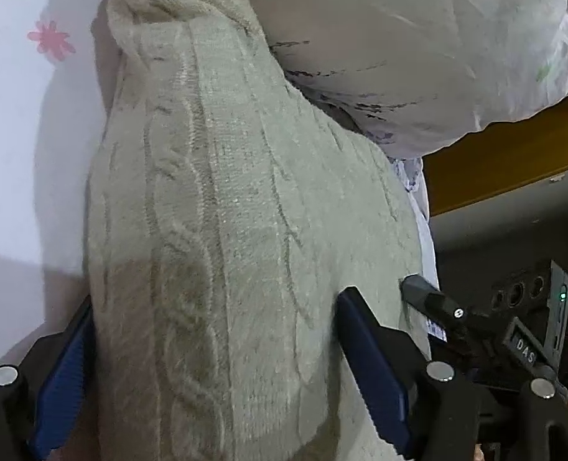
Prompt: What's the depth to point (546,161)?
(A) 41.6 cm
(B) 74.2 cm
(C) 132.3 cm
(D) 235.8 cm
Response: (C)

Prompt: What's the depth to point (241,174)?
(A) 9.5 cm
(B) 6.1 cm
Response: (A)

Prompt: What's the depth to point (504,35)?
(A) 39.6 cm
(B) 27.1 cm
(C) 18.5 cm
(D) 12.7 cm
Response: (C)

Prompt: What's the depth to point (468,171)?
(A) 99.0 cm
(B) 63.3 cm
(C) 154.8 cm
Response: (C)

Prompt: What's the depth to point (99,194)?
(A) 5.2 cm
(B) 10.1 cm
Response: (B)

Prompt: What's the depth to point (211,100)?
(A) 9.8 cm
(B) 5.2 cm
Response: (A)

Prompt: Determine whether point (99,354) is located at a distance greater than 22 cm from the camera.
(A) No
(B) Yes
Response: (A)

